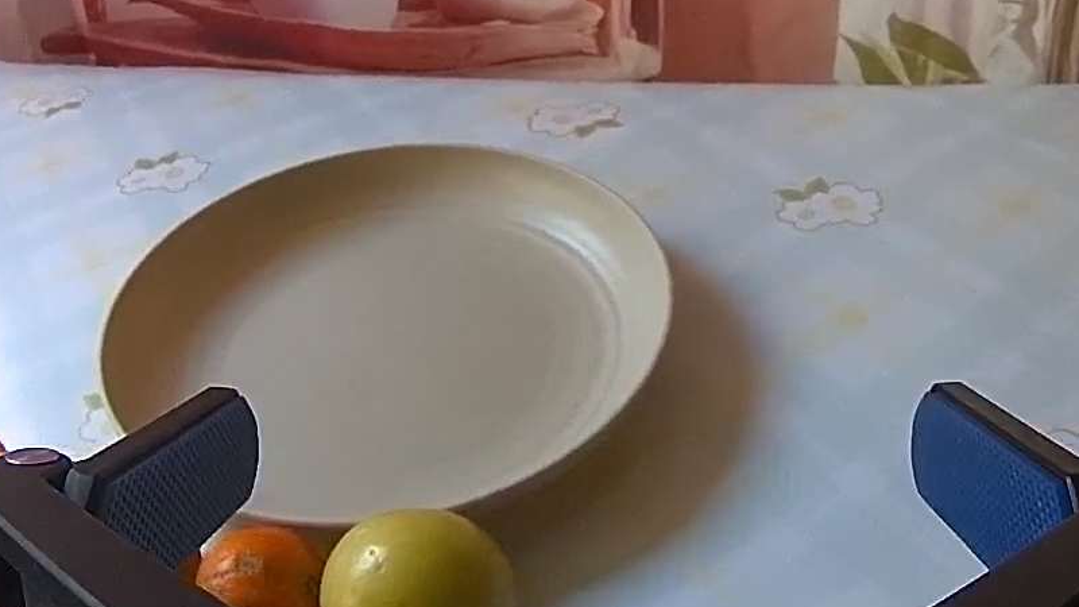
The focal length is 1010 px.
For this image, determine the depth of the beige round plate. 0.353 m
